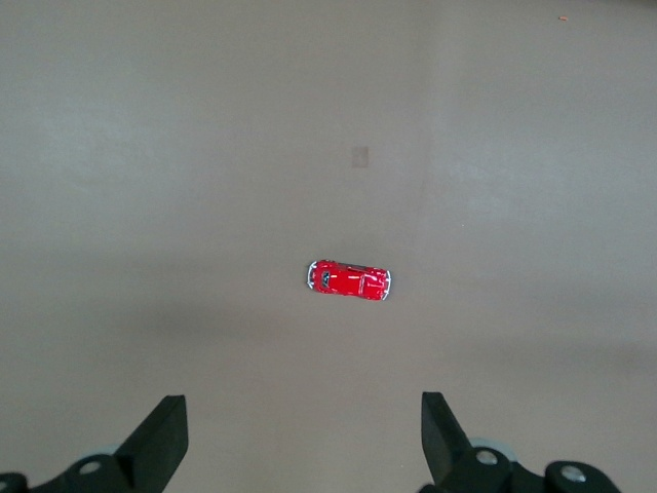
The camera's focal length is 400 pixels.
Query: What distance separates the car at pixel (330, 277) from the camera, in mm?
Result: 554 millimeters
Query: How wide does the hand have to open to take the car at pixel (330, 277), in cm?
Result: 4.5 centimeters
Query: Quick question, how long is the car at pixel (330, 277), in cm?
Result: 11.8 centimeters
